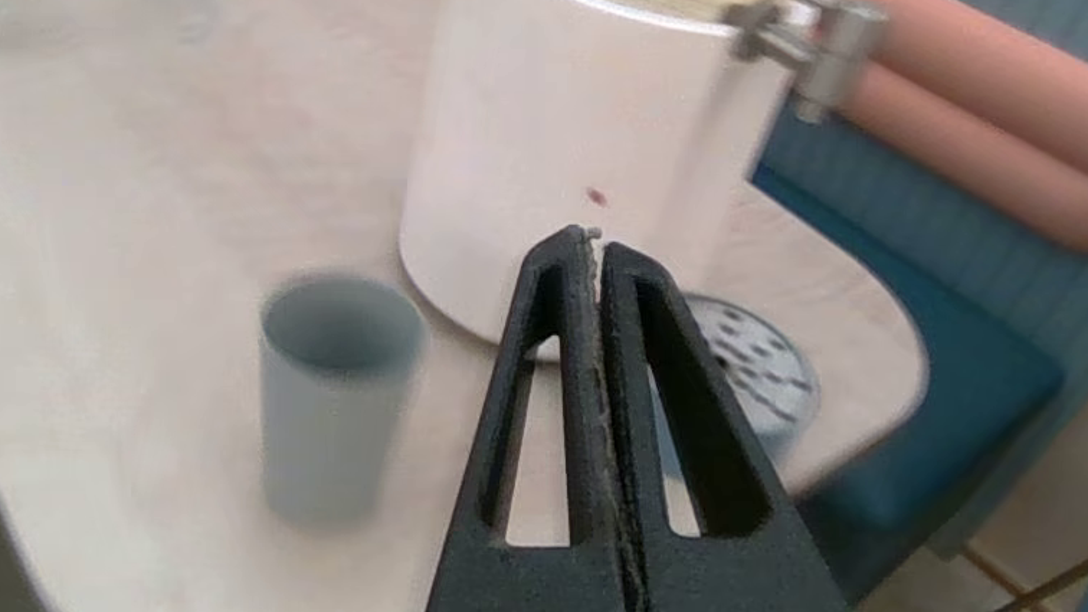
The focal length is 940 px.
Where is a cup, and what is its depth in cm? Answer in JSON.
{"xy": [338, 398], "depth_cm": 41.3}
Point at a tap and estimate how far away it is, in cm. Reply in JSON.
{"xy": [815, 46], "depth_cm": 47.8}
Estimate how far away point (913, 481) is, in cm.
111.9
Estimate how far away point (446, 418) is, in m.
0.584
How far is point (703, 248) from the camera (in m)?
0.594
